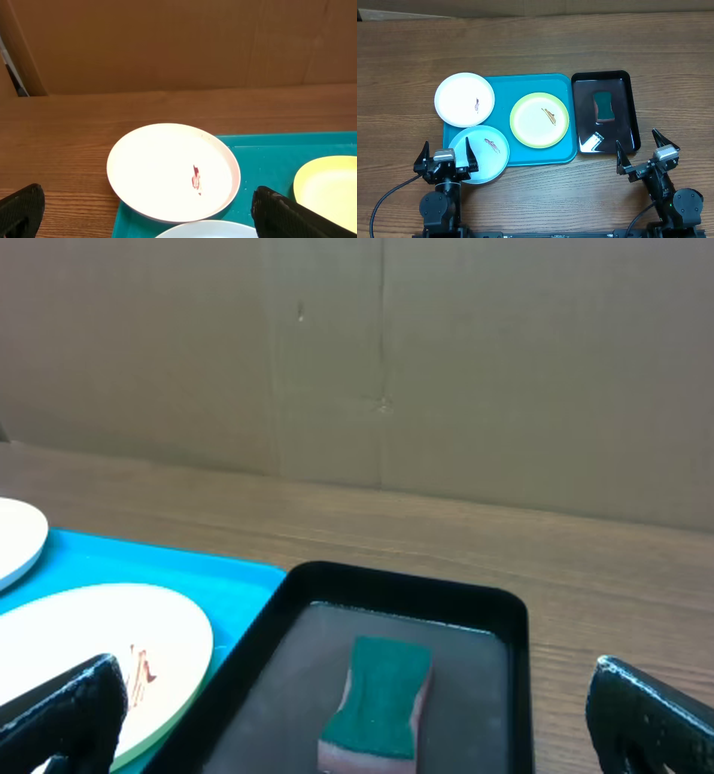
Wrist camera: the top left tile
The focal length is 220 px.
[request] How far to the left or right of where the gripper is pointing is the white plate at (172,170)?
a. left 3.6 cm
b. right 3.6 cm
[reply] b. right 3.6 cm
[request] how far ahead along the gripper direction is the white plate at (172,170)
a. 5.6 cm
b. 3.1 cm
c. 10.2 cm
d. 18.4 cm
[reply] d. 18.4 cm
